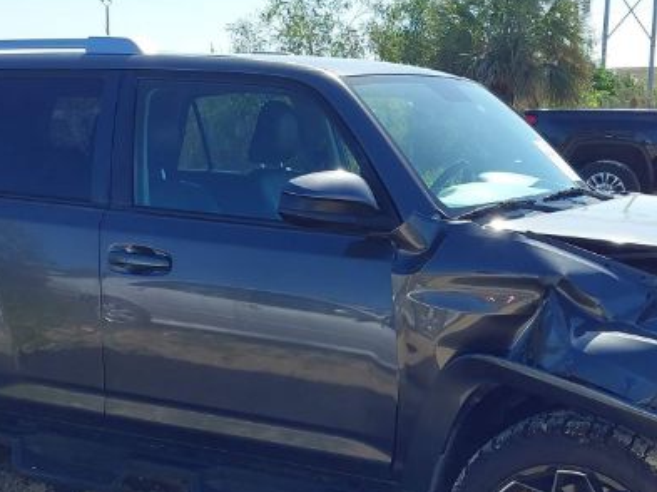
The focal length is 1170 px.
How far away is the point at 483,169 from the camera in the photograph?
14.9 feet

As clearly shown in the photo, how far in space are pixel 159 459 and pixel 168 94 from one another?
1418mm

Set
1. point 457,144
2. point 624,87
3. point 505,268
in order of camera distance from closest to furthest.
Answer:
point 505,268
point 457,144
point 624,87

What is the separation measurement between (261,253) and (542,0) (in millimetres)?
17508

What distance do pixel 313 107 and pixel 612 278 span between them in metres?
1.31

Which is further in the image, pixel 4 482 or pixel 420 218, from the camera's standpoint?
pixel 4 482

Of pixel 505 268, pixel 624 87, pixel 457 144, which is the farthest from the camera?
pixel 624 87

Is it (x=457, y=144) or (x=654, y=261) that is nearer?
(x=654, y=261)

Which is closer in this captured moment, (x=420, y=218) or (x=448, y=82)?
(x=420, y=218)

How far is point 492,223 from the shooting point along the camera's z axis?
13.1 feet

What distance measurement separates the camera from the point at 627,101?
33.8 metres

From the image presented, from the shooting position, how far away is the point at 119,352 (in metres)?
4.47

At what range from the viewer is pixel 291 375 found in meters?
4.12

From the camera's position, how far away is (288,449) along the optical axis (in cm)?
423

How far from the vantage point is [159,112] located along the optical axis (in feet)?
15.2

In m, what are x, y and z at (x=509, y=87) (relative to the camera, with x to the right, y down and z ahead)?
(3.15, -2.74, 20.75)

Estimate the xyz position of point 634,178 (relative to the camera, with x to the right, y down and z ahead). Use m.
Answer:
(3.52, -0.77, 13.58)

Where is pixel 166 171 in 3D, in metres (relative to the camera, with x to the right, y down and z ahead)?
(-0.63, -0.28, 4.56)

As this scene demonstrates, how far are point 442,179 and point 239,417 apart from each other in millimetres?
1140

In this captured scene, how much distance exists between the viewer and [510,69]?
20.7 meters

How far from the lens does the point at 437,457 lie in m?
3.92

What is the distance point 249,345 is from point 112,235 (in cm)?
73

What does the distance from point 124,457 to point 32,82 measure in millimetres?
1592
